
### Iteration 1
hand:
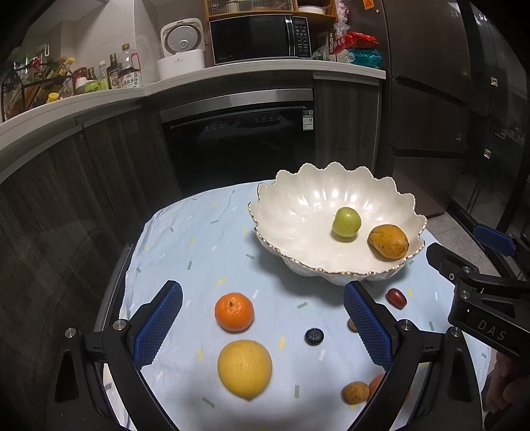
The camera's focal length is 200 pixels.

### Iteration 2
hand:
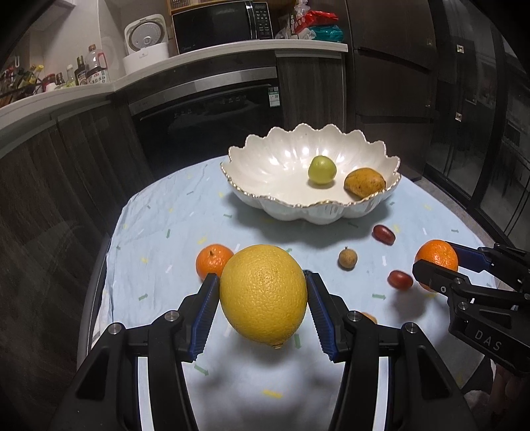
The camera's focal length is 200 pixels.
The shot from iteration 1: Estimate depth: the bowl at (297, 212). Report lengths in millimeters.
Around 381 millimeters
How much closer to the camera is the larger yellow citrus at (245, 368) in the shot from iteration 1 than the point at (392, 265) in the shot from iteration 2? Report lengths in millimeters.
58 millimeters
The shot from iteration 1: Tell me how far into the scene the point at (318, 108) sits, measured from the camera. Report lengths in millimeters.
Around 688 millimeters
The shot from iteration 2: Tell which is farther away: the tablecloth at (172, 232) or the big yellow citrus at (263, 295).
The tablecloth
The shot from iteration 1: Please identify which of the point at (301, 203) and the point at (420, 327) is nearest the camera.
The point at (420, 327)
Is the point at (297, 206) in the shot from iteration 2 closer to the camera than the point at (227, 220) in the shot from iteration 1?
Yep
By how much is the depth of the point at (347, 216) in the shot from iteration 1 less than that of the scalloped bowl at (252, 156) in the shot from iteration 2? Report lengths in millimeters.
75 millimeters
